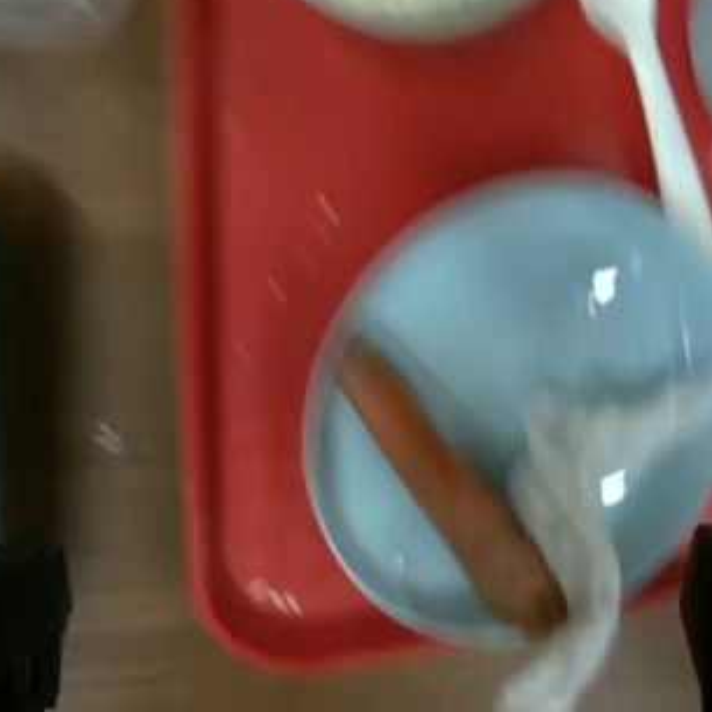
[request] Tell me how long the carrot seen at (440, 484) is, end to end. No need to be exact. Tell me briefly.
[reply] 13 cm end to end.
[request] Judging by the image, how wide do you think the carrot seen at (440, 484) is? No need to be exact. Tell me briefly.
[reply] roughly 3 cm
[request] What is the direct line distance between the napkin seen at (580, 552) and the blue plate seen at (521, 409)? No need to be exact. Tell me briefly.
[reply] 6 cm
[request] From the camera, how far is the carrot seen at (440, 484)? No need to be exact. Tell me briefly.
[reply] Roughly 28 cm from the viewpoint.
